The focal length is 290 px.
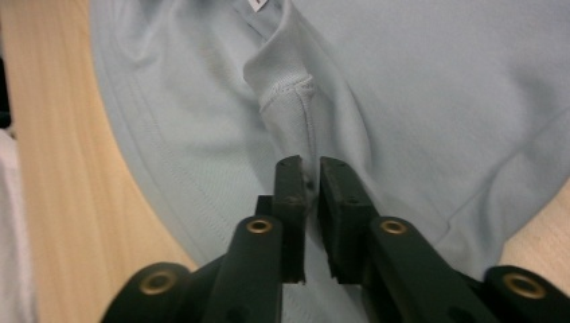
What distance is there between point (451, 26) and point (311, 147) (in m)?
0.094

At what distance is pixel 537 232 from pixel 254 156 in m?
0.120

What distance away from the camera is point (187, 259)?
0.124 metres

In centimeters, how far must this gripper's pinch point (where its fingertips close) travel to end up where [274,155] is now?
3.1

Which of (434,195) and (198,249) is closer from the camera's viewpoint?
(434,195)

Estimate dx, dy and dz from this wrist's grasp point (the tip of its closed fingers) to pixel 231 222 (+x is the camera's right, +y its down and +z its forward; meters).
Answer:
(-0.031, 0.020, 0.014)

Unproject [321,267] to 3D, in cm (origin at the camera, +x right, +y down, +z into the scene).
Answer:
(1.3, 3.6, 9.9)

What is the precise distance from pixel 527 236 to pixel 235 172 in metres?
0.118

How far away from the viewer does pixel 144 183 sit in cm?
15.9

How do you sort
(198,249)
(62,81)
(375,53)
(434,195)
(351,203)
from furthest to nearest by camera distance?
(62,81) > (375,53) > (198,249) > (434,195) > (351,203)

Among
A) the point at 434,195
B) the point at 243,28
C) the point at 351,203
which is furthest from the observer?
the point at 243,28

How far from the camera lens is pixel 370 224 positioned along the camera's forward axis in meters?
0.076

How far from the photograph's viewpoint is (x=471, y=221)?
9.4 centimetres

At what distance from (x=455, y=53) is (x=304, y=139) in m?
0.081

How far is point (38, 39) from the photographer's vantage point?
23.7 cm

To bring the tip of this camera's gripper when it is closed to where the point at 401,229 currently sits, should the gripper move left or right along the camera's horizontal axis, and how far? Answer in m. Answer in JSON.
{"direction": "right", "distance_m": 0.020}

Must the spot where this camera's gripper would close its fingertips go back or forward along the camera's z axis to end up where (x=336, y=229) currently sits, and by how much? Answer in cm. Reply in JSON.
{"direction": "back", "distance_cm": 3.2}

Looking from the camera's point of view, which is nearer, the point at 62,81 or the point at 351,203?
the point at 351,203

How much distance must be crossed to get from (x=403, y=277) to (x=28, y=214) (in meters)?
0.213

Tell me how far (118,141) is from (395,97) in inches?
6.17

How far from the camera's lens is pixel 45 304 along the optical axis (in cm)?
14.9

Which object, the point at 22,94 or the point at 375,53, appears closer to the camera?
the point at 375,53

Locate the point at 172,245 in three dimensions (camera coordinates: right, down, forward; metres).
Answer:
(-0.050, 0.038, 0.131)

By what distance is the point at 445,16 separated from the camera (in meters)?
0.149

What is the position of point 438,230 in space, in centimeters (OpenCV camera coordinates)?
(5.1, 2.3, 9.6)

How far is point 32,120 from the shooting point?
0.204m

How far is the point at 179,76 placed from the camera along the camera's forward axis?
0.179m
